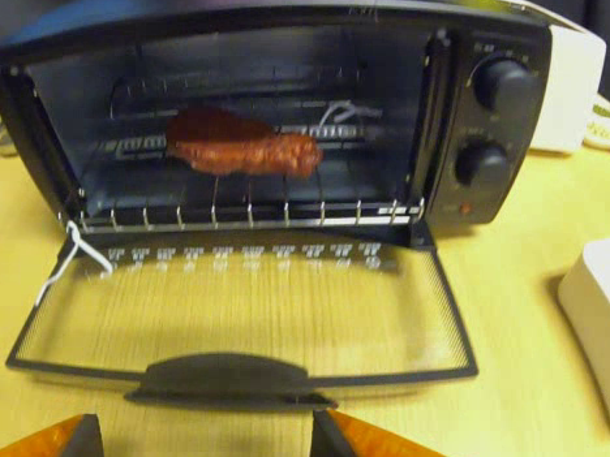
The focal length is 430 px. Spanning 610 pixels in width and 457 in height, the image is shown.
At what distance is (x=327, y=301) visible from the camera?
0.278 m

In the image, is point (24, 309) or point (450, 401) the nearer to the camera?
point (450, 401)

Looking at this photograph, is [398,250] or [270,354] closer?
[270,354]

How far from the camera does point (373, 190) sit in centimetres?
30.9

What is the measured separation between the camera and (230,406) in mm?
212

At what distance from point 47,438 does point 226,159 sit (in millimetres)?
217

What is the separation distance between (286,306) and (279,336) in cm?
2.5

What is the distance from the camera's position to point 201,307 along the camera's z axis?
27.4 centimetres

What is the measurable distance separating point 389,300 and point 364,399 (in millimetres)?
79

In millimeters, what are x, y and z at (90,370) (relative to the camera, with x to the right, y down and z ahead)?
(-115, 91, 201)

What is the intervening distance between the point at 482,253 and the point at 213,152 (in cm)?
21.8

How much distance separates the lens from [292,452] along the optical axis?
200 mm

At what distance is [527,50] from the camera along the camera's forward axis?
0.203 meters

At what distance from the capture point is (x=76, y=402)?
0.213 meters

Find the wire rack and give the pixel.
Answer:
[254,214]

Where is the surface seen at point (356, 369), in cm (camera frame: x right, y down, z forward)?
(3.4, 9.4, 24.0)

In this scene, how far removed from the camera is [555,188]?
0.380 metres
